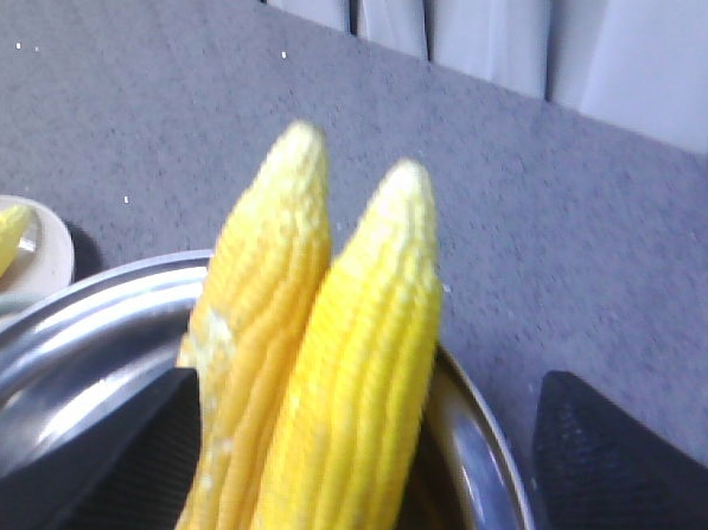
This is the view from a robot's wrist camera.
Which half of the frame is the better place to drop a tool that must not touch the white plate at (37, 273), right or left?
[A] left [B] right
[B]
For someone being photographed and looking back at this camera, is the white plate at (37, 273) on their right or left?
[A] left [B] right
[B]
